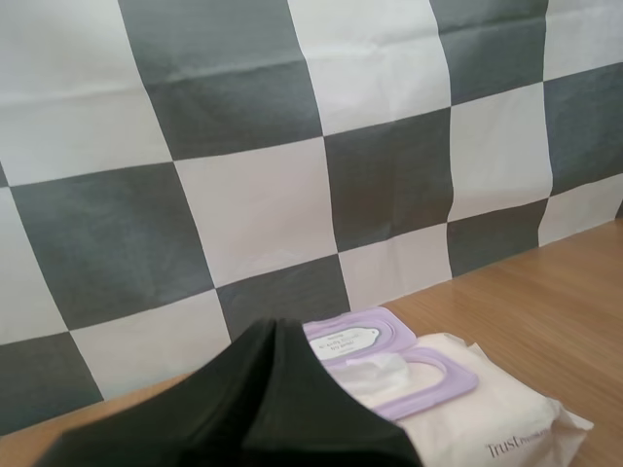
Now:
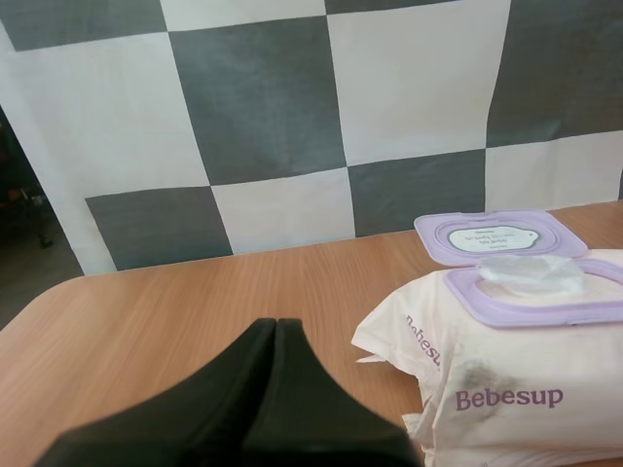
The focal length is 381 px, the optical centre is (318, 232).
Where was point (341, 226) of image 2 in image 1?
[218, 346]
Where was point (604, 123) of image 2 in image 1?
[423, 220]
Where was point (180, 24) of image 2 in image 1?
[24, 179]
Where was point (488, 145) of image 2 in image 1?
[339, 250]
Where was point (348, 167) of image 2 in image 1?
[217, 289]
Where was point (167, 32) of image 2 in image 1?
[9, 187]
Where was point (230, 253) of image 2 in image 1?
[100, 399]
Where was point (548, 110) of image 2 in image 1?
[378, 216]
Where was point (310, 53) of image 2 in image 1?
[162, 193]
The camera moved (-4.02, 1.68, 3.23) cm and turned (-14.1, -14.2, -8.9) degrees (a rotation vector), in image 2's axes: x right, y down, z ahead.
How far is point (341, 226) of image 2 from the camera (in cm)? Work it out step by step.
Same point in image 1: (218, 346)
Lens distortion: small
Without the rotation = (218, 346) rotated by (14.1, 14.2, 8.9) degrees = (308, 238)
Parallax in x = 308 - 341 = -33 px
Pixels from centre = 308 - 318 = -10 px
Depth = (focal length * move right - pixels from centre * move ahead) / parallax = (381 * (-4.02) - (-10) * 3.23) / (-33) = (-1531.62 - (-32.3)) / (-33) = -1499.32 / (-33) = 45.4 cm
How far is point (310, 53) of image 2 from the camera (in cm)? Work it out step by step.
Same point in image 1: (162, 193)
Lens distortion: small
Without the rotation = (162, 193) rotated by (14.1, 14.2, 8.9) degrees = (273, 83)
Parallax in x = 273 - 310 = -37 px
Pixels from centre = 273 - 318 = -45 px
Depth = (focal length * move right - pixels from centre * move ahead) / parallax = (381 * (-4.02) - (-45) * 3.23) / (-37) = (-1531.62 - (-145.35)) / (-37) = -1386.27 / (-37) = 37.5 cm
